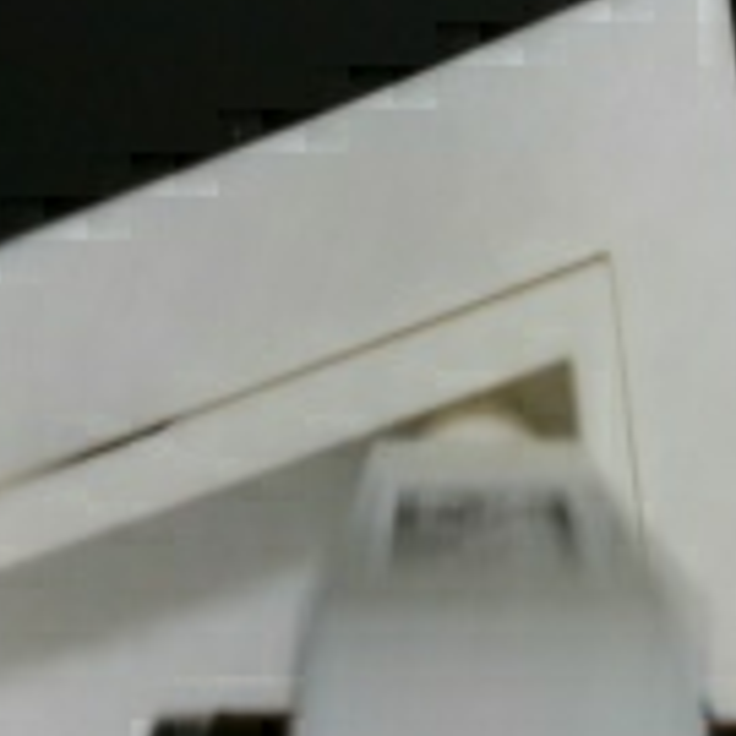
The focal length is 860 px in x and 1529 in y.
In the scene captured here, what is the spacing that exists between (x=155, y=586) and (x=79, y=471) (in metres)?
0.031

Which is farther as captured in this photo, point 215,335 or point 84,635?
point 84,635

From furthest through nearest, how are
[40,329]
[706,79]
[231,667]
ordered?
[231,667], [40,329], [706,79]

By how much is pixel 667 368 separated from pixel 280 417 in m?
0.055

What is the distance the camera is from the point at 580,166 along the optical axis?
117mm

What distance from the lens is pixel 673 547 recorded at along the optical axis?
4.66 inches

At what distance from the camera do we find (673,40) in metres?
0.114

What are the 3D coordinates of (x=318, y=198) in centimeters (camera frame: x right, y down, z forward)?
(-0.7, -1.4, 12.4)

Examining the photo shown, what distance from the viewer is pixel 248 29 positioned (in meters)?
0.154

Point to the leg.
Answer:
[493, 656]

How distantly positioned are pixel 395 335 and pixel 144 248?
0.123 ft

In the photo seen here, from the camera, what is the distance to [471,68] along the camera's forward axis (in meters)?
0.119

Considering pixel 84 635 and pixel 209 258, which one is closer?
pixel 209 258

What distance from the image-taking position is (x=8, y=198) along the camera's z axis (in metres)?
0.164

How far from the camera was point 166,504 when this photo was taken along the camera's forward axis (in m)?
0.131

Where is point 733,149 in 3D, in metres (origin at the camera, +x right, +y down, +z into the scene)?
(0.050, -0.017, 0.113)

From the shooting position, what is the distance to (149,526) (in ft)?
0.524
